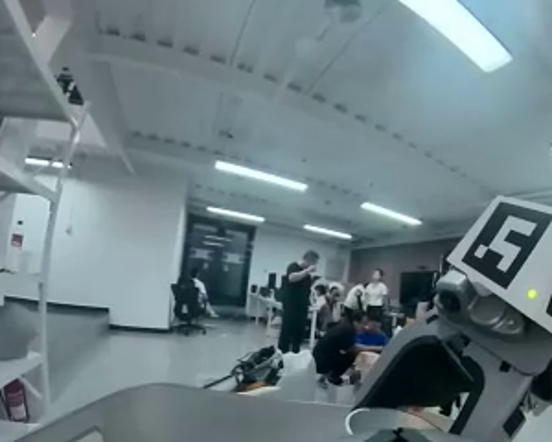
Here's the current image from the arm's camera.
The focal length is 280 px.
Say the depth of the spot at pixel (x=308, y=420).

around 0.27 m

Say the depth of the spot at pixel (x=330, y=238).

around 5.74 m

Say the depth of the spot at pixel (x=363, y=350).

around 2.95 m

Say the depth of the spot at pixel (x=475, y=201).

around 3.63 m

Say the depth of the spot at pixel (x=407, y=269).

around 4.85 m

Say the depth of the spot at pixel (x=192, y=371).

around 3.43 m

